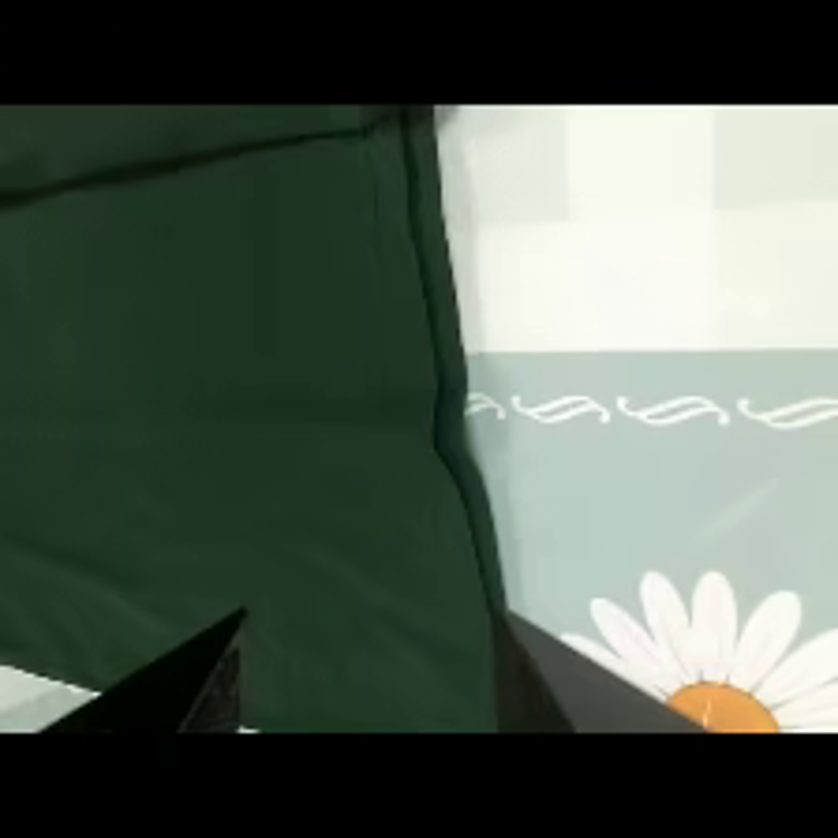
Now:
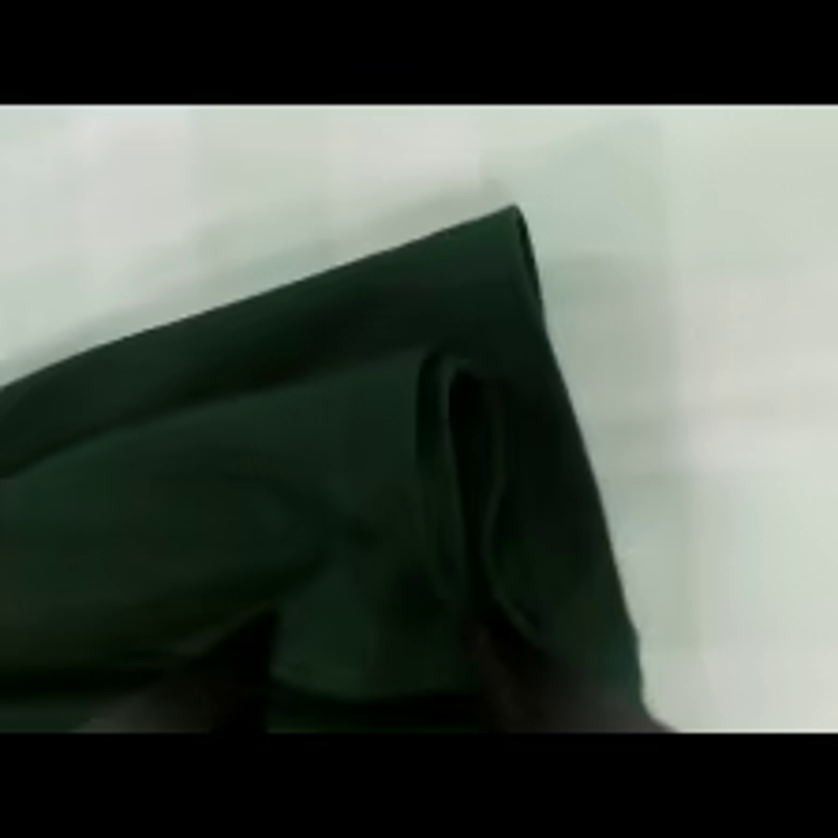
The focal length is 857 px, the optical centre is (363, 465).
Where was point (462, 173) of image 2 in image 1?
out of view
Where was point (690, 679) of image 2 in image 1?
out of view
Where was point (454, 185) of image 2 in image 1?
out of view
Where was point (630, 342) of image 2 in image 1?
out of view
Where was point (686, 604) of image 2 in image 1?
out of view
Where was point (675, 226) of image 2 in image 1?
out of view
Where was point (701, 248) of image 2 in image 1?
out of view
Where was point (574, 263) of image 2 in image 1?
out of view
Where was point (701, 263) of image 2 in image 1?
out of view
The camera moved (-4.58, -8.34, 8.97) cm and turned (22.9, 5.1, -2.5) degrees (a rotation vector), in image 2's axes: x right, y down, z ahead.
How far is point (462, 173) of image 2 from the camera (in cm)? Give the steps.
Same point in image 1: out of view, so can't triangulate
Depth: about 20.7 cm
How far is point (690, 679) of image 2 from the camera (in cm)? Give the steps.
Same point in image 1: out of view, so can't triangulate
Depth: about 19.0 cm
